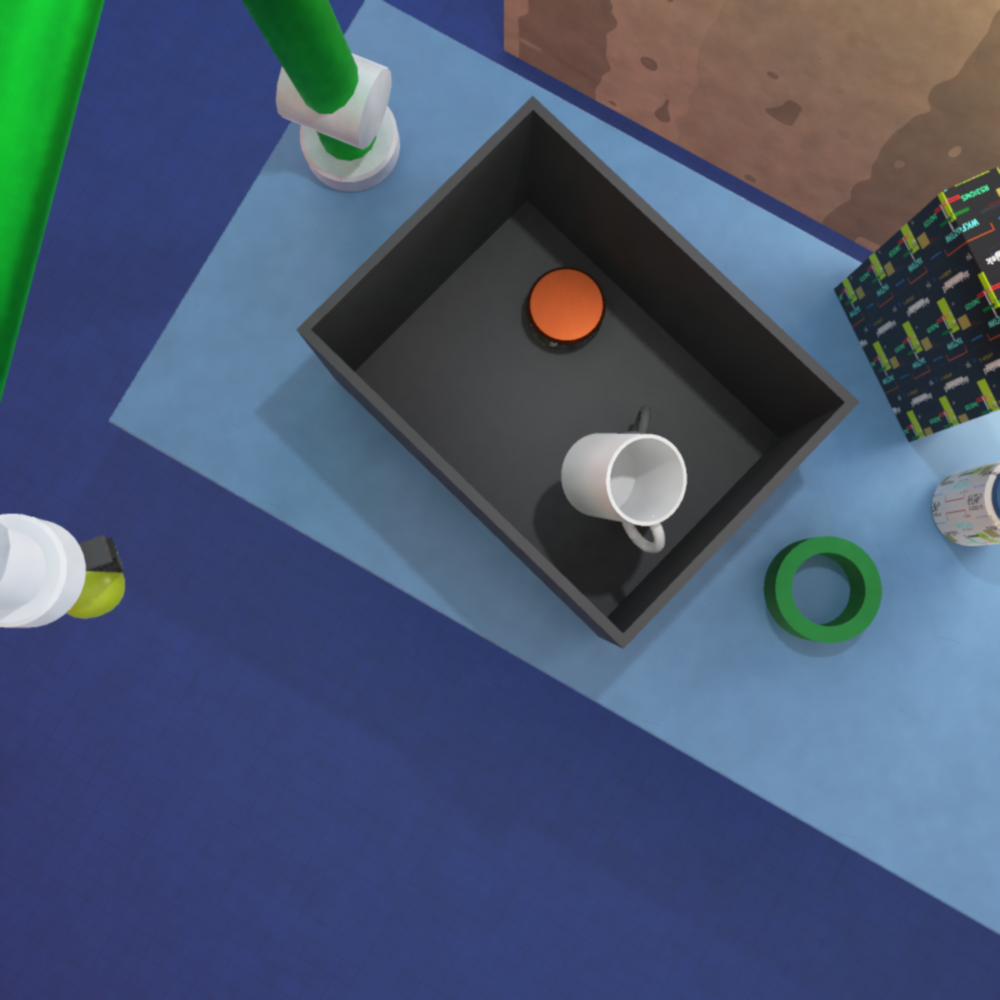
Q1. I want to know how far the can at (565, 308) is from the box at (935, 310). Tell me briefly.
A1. 0.4m

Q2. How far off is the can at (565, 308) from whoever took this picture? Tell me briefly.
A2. Maybe 1.1m.

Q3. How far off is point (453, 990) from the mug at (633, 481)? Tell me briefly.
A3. ~1.1m

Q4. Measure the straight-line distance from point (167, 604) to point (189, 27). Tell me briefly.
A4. Around 1.0m, point to point.

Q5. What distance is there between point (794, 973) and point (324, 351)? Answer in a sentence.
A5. The distance is about 1.4m.

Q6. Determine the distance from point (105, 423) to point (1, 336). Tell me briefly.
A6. Roughly 1.3m.

